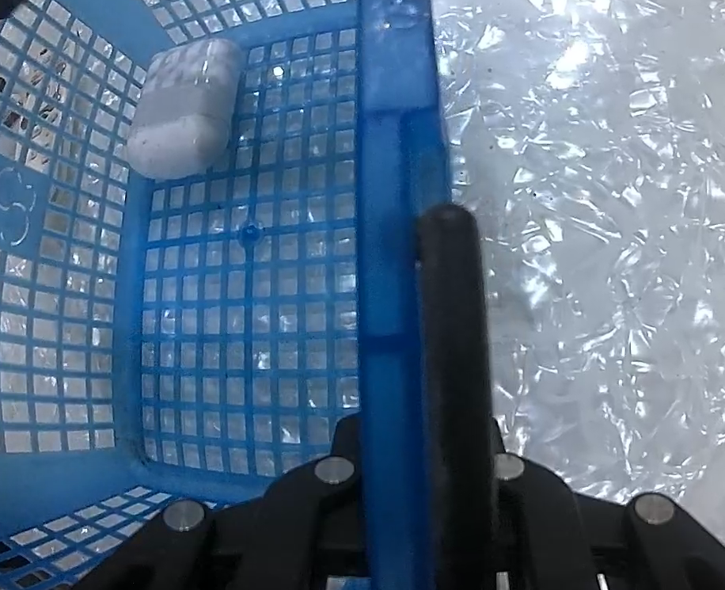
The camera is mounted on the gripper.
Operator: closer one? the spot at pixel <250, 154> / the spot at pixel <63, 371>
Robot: The spot at pixel <63, 371>.
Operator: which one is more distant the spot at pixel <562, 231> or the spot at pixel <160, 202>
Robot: The spot at pixel <160, 202>.
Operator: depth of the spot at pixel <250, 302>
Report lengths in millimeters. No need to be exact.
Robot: About 201mm.
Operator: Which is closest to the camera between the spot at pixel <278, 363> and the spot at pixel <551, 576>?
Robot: The spot at pixel <551, 576>.
